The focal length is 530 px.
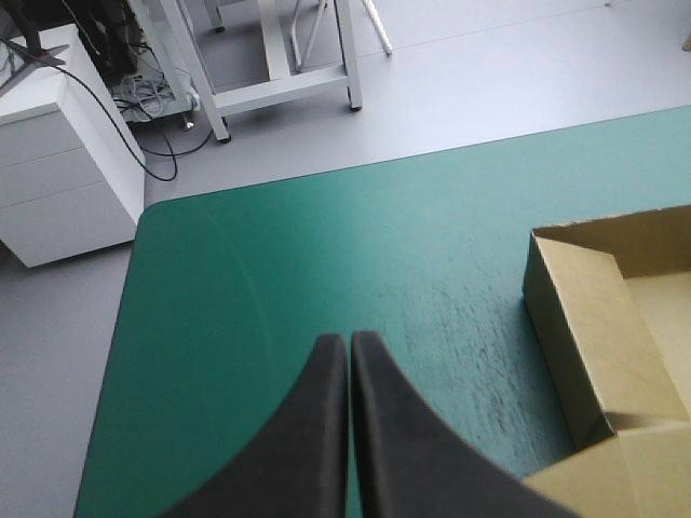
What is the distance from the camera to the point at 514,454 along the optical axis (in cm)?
49.7

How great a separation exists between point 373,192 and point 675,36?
2.129 m

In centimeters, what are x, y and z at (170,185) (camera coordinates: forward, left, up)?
(214.2, 68.5, 18.9)

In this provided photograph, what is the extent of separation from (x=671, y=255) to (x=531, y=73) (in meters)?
1.838

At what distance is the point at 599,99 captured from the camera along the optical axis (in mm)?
2050

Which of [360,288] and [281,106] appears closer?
[360,288]

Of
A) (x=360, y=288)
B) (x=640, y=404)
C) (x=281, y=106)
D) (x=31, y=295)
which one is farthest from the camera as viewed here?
(x=281, y=106)

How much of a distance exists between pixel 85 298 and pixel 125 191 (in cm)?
38.1

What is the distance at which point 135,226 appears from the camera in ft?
6.082

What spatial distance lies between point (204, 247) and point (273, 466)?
27.03 inches

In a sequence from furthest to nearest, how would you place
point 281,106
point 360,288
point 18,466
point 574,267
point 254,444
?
point 281,106 → point 18,466 → point 360,288 → point 574,267 → point 254,444

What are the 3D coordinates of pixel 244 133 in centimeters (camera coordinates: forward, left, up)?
(228.8, 41.5, 42.5)

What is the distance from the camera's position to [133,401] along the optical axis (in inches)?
23.46

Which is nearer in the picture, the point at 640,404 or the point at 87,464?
the point at 640,404

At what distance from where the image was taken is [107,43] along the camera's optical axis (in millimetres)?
2129

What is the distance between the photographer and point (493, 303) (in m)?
0.605

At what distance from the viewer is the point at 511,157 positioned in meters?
0.751

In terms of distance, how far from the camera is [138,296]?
694mm

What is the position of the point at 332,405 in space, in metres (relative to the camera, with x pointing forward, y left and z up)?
(0.086, 0.002, -0.028)

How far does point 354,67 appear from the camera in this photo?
2085 millimetres

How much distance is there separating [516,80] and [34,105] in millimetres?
1749

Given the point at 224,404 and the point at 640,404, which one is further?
the point at 224,404

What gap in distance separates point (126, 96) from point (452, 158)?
1.905m
